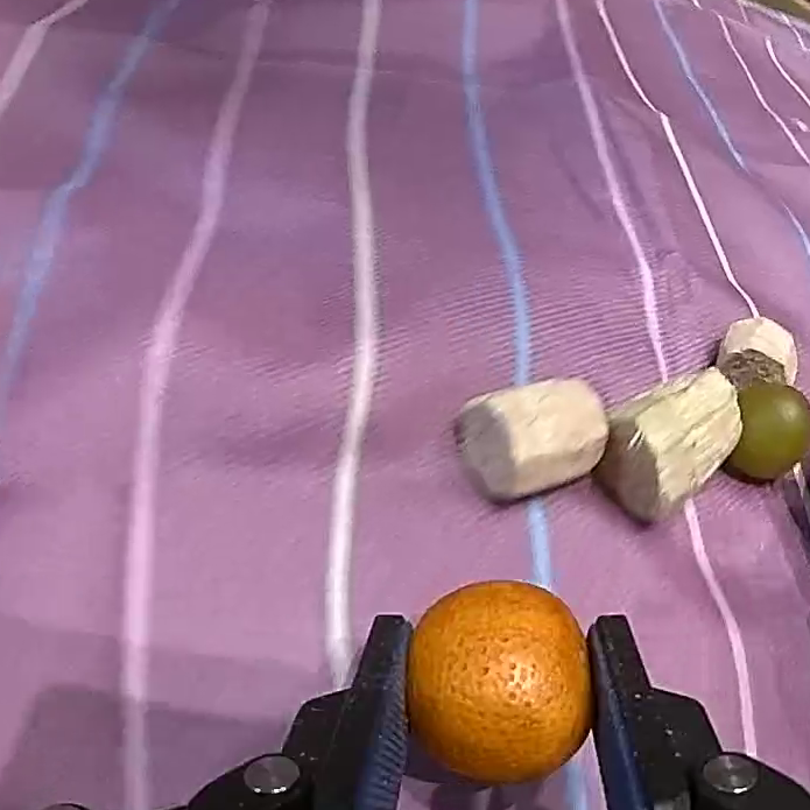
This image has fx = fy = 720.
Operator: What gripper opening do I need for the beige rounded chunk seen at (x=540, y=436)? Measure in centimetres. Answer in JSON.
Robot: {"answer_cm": 2.3}
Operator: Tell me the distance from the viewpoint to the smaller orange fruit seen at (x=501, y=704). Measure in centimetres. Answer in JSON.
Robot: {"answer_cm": 10.0}
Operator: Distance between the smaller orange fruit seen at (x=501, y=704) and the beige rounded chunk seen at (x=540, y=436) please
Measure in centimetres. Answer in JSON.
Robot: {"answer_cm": 6.6}
